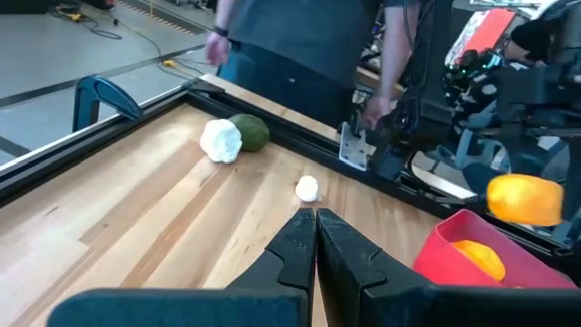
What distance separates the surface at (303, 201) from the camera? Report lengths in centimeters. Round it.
45cm
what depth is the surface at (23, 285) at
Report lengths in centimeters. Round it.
23cm
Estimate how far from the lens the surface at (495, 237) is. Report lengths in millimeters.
436mm
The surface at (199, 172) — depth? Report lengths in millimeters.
415mm
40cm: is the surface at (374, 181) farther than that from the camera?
yes
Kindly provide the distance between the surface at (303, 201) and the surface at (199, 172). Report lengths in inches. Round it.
6in
